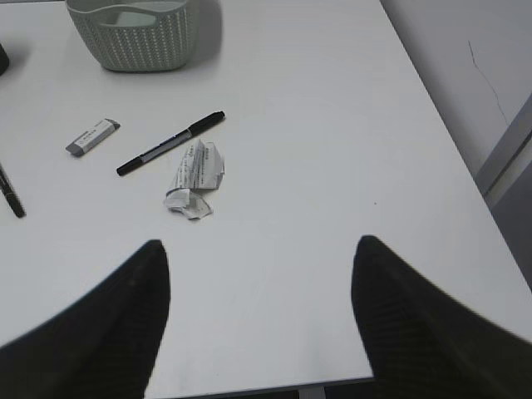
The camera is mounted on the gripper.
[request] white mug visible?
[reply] no
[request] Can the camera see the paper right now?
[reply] yes
